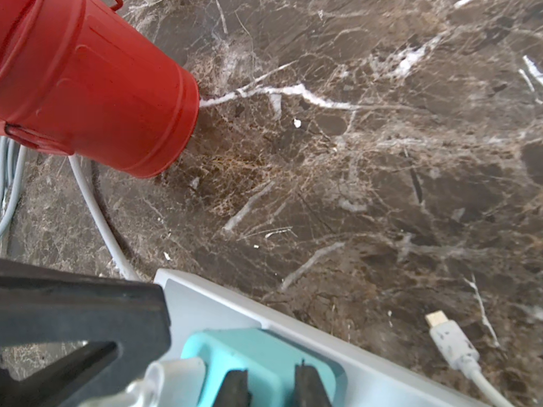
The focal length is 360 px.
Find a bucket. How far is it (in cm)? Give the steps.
Location: (69, 81)
Edges: (40, 151), (119, 17)
Size in pixels = √((119 - 40)² + (151 - 17)²) = 156 px
True size ≈ 9.0 cm
Distance = focal length × true size / size in pixels = 360 × 9.0 / 156 = 20.8 cm
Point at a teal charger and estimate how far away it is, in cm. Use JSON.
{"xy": [253, 351], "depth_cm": 11.0}
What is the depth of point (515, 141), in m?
0.152
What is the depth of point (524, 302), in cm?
13.5
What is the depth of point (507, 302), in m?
0.138
